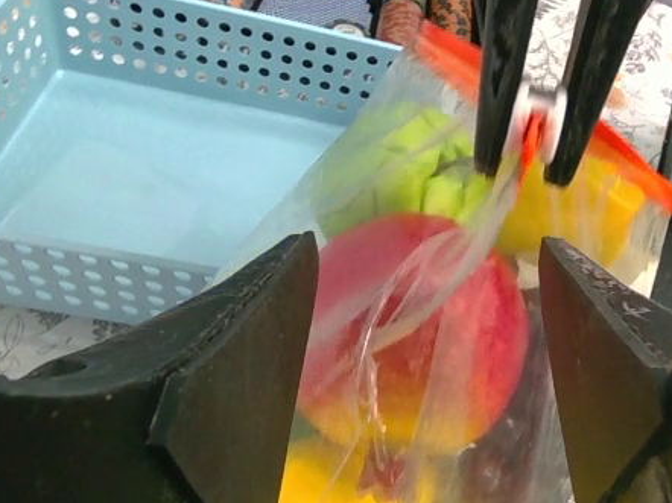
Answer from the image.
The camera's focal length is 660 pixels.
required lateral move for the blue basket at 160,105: Left.
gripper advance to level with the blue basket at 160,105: 26.1 centimeters.
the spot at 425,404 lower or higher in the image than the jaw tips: Lower.
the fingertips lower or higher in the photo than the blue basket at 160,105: Lower.
